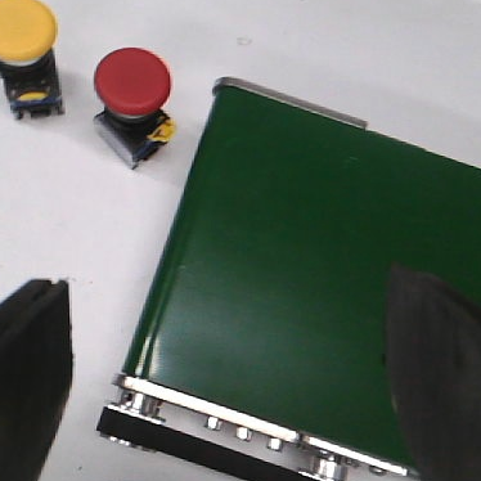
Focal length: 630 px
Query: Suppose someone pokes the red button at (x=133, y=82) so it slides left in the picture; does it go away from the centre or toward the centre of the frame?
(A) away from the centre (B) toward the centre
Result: A
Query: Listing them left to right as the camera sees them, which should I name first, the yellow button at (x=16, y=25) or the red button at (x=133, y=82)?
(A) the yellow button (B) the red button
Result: A
